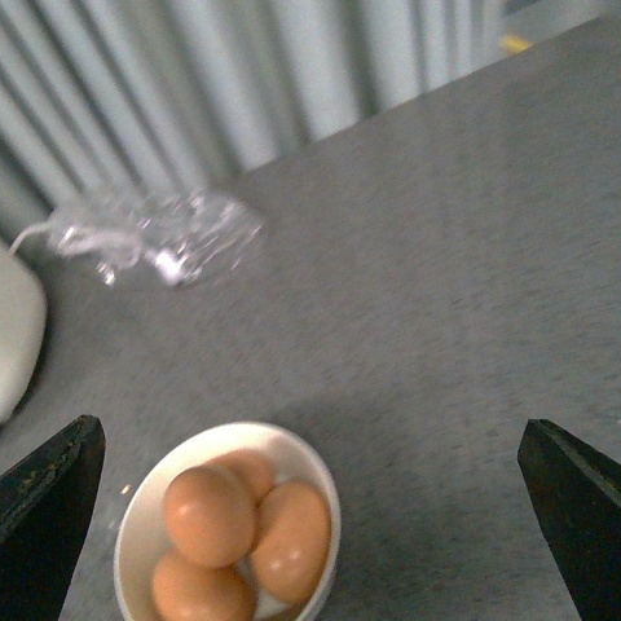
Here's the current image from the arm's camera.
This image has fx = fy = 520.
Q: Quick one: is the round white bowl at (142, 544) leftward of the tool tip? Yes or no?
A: Yes.
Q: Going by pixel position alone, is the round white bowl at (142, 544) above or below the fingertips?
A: The round white bowl at (142, 544) appears below the fingertips in the image.
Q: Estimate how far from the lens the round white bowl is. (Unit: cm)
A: Close to 27.4 centimeters.
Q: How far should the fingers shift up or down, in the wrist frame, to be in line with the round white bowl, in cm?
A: Move 17.2 centimeters down.
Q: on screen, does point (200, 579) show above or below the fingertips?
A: Point (200, 579) appears below the fingertips in the picture.
